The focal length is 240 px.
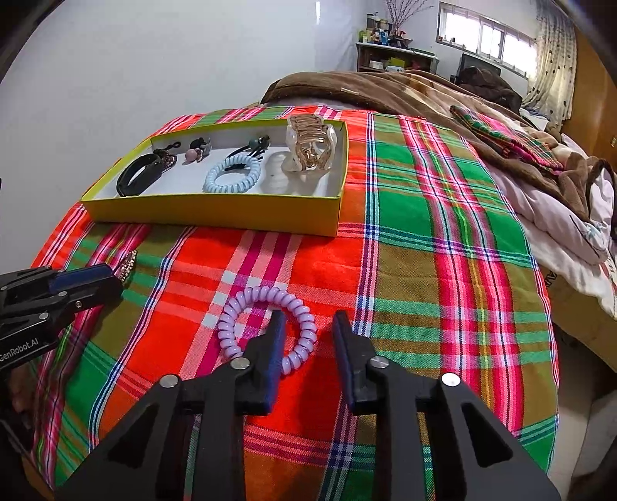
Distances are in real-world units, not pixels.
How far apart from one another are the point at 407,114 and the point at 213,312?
55.3 centimetres

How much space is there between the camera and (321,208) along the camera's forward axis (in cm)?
14.2

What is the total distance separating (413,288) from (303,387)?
0.285 ft

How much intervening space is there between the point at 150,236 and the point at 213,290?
91 millimetres

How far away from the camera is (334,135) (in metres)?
0.168

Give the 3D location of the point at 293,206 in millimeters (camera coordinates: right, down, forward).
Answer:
(-9, -32, 143)

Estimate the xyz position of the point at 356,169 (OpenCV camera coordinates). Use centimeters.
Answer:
(4.8, -8.8, 21.7)

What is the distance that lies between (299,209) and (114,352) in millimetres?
157

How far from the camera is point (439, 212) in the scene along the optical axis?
0.174m

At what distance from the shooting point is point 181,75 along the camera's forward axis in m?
0.647

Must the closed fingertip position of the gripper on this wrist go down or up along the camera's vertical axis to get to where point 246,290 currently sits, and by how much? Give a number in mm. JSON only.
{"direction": "up", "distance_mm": 18}

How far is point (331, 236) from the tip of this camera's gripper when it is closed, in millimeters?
62

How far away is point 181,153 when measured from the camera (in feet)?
0.881

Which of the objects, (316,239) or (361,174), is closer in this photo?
(316,239)

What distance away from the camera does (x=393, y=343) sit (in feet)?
0.379

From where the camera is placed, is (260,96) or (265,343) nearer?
(265,343)

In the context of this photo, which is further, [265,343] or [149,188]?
[149,188]

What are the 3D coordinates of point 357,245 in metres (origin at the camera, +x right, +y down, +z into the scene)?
(0.034, -0.009, 0.156)

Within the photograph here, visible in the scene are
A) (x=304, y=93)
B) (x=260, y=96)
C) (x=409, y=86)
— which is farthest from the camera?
(x=260, y=96)

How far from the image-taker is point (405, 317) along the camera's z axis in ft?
0.408

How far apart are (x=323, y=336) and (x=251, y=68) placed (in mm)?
1322

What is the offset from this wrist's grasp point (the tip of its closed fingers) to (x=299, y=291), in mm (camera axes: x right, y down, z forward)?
(-6, -18, 8)

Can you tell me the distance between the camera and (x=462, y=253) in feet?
0.490

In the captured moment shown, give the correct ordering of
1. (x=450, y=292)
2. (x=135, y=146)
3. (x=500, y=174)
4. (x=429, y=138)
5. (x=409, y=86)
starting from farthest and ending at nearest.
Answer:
(x=135, y=146) > (x=409, y=86) > (x=500, y=174) > (x=429, y=138) > (x=450, y=292)

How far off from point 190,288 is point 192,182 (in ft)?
0.423

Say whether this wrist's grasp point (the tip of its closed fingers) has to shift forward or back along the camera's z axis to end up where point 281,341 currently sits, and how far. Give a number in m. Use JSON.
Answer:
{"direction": "back", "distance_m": 0.032}

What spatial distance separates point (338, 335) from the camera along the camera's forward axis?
0.321ft
